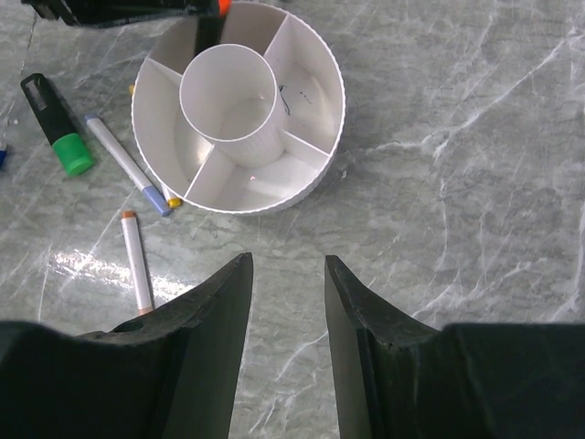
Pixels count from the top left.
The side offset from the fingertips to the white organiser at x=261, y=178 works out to 2.8 cm to the left.
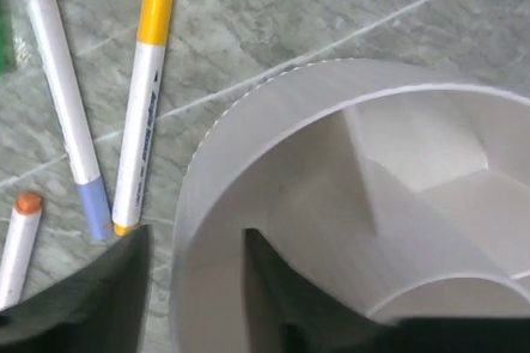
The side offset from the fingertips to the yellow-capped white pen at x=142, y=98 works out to 2.5 cm to the left.
